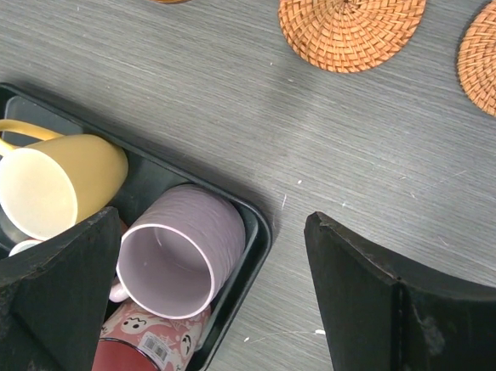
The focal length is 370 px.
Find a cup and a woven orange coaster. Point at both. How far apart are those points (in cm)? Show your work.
Cup: pixel (164, 275), depth ≈ 35.4 cm
Woven orange coaster: pixel (350, 3), depth ≈ 28.0 cm
Gap in the image plane ≈ 27.6 cm
Depth gap = 35.4 − 28.0 = 7.4 cm
Straight-line distance = √(gap in the image plane² + depth gap²) = √(27.6² + 7.4²) = 28.6 cm
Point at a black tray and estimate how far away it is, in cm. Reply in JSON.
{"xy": [4, 103], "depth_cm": 40.7}
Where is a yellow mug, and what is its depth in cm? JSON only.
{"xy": [59, 175], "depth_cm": 28.7}
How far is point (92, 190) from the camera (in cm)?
31.2
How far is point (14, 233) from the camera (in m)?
0.467
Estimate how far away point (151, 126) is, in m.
0.366
